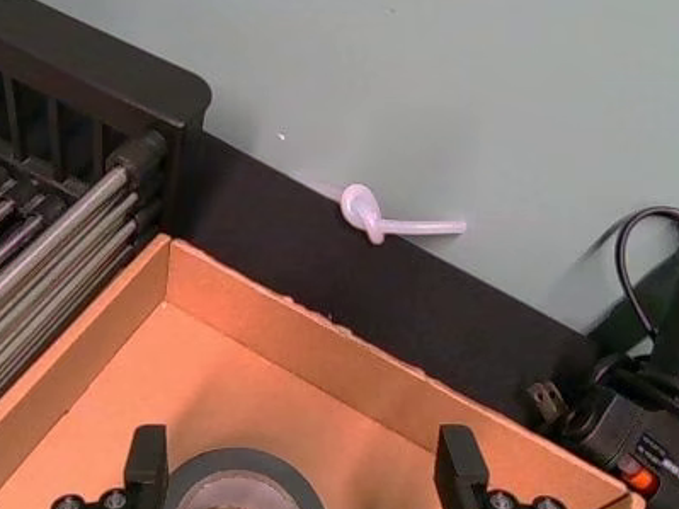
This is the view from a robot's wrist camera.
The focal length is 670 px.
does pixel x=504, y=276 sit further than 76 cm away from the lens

nope

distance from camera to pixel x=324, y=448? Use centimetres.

26.7

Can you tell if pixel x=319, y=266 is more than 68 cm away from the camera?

nope

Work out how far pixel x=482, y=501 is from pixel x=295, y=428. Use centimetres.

11.8

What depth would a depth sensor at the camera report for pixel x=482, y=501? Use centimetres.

16.4

